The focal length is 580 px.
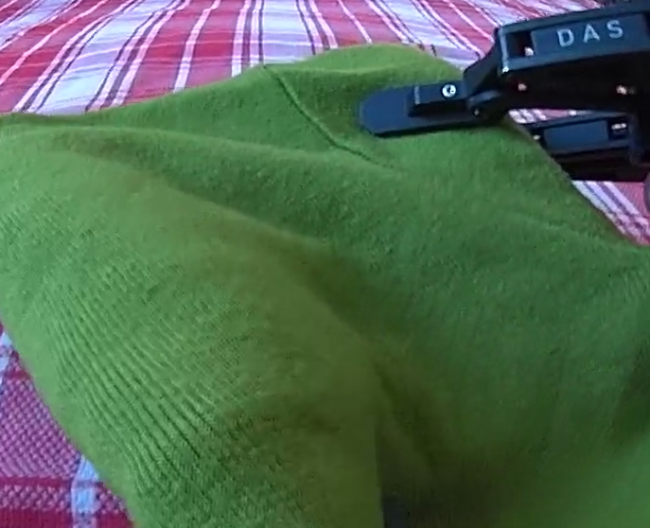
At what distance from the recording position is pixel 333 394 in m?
0.096

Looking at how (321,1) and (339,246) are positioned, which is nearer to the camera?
(339,246)

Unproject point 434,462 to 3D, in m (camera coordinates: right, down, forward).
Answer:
(0.026, 0.046, 0.130)

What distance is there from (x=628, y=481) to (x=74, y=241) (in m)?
0.147

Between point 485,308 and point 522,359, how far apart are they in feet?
0.053

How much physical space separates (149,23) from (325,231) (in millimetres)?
501

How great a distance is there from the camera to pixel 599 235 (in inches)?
6.35

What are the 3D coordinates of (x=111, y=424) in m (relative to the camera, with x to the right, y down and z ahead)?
(-0.035, 0.025, 0.088)

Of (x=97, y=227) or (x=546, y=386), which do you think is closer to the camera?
(x=97, y=227)

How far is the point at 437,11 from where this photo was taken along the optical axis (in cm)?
73.5

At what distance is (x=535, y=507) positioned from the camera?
12.7cm

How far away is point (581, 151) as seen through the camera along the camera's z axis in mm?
218

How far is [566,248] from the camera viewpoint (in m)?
0.155

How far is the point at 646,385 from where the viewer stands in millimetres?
143

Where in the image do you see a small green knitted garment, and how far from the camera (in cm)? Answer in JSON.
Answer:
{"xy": [324, 331], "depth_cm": 10.6}

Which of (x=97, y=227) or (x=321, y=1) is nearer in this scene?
(x=97, y=227)

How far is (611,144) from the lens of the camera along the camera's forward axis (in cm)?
21.0

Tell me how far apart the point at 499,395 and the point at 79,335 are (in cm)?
10.0
